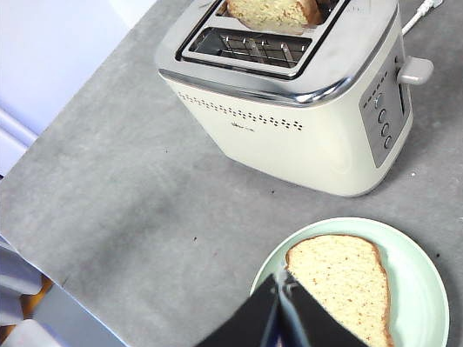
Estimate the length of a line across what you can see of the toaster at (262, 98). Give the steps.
Actual size ≈ 25.5 cm
Opposite edges: (179, 98), (410, 98)
Apparent size = 410 − 179 = 231 px
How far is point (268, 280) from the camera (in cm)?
12.1
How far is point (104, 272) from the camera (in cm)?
55.6
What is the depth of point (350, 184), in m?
0.43
